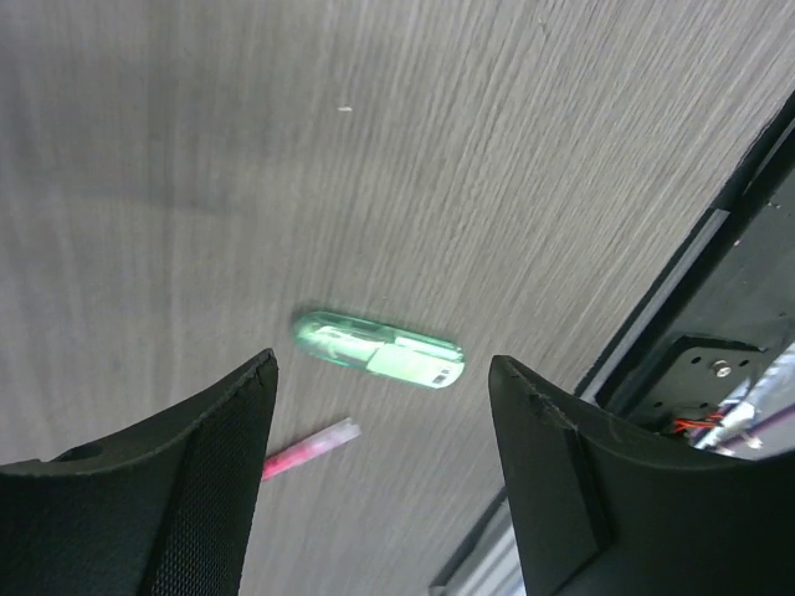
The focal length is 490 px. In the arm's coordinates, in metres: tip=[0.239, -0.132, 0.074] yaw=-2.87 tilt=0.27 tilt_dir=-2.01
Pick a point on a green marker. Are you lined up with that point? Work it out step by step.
Green marker: pixel (377, 348)
Spot straight below the gripper: (360, 250)
Error right in the image ~ 0.004 m
Error up in the image ~ -0.045 m
Image right, in the arm's axes = (cos(yaw), sin(yaw)) = (cos(-2.87), sin(-2.87)) = (-0.963, -0.268)
Image up, in the arm's axes = (-sin(yaw), cos(yaw)) = (0.268, -0.963)
Move = error right * image right + error up * image up = 0.004 * (-0.963, -0.268) + (-0.045) * (0.268, -0.963) = (-0.016, 0.042) m
New position = tip + move = (0.239, -0.132) + (-0.016, 0.042) = (0.223, -0.090) m
Length of the move = sqrt((-0.016)**2 + 0.042**2) = 0.045 m
Lined up (within 0.02 m)? 0.045 >= 0.02, so no
